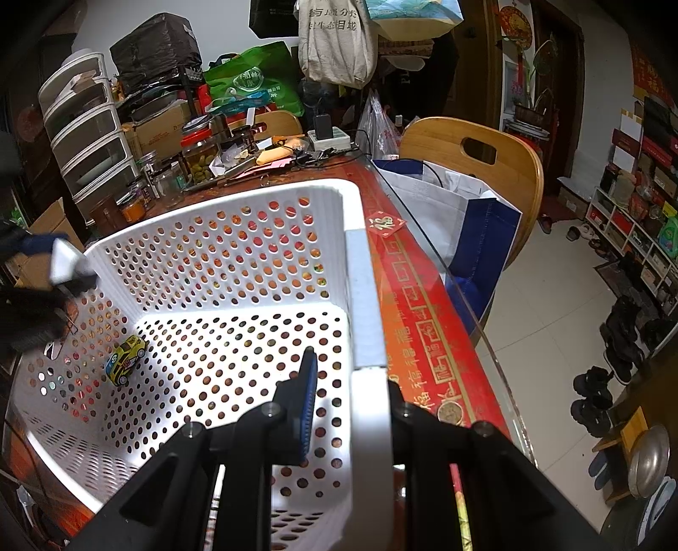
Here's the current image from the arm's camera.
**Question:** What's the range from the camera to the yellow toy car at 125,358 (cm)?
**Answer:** 20.5cm

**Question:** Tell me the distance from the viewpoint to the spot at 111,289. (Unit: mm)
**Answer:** 220mm

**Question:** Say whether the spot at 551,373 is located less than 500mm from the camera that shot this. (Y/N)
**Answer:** N

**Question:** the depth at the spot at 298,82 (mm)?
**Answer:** 849mm

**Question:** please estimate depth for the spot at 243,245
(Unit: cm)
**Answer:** 20.2cm

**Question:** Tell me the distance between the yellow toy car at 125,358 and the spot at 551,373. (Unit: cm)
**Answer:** 135.0cm

